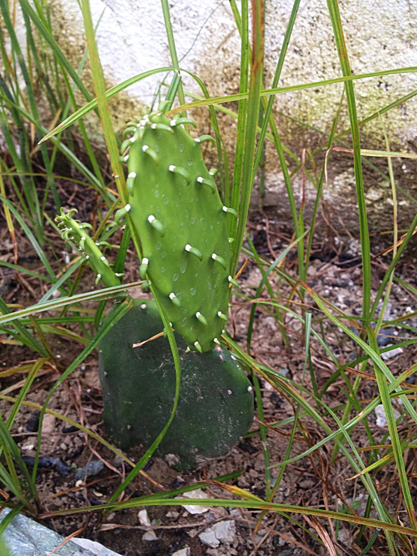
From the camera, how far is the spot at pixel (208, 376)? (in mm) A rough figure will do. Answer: 489
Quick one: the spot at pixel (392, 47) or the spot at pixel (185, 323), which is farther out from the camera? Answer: spot at pixel (392, 47)
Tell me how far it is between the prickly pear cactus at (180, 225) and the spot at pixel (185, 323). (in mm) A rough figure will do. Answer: 70
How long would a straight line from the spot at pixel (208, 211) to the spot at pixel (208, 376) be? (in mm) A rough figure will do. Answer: 132
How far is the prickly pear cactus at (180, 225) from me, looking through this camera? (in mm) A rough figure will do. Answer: 405
